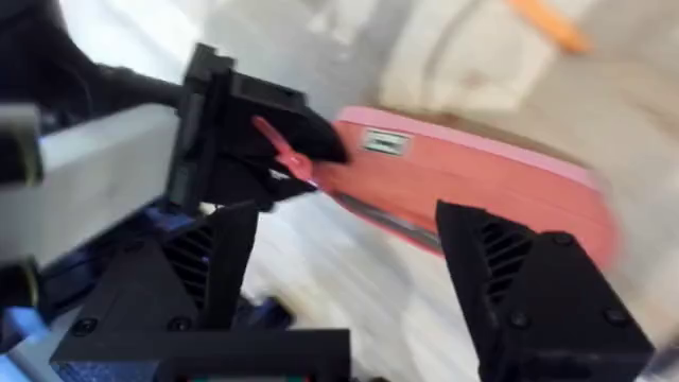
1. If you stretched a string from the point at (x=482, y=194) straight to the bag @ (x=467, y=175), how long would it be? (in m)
0.018
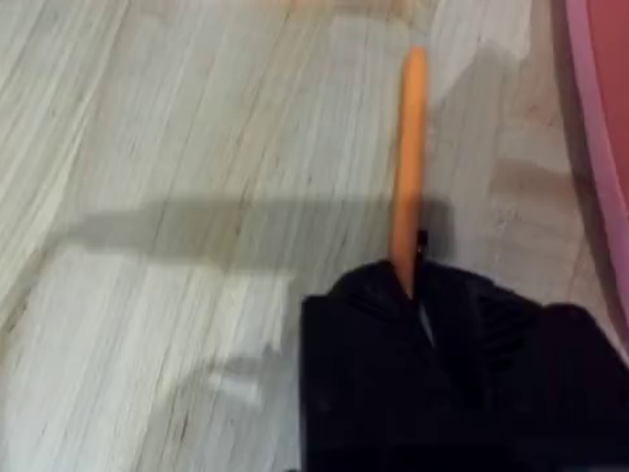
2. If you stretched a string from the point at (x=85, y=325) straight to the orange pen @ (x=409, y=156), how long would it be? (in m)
0.159
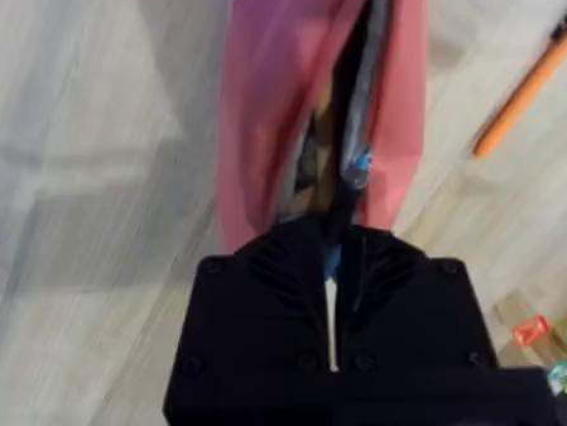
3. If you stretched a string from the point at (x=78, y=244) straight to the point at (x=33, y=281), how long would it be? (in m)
0.042
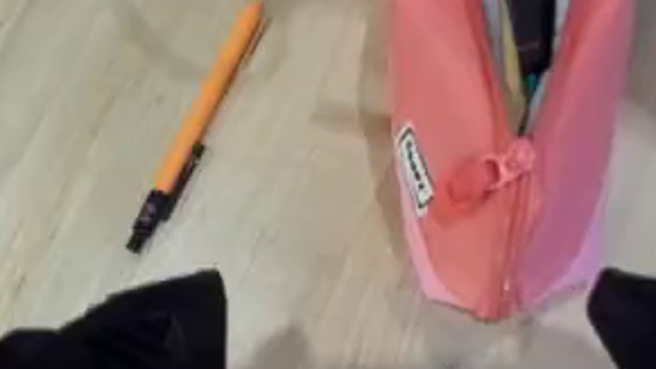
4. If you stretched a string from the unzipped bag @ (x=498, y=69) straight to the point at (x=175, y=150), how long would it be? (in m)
0.167
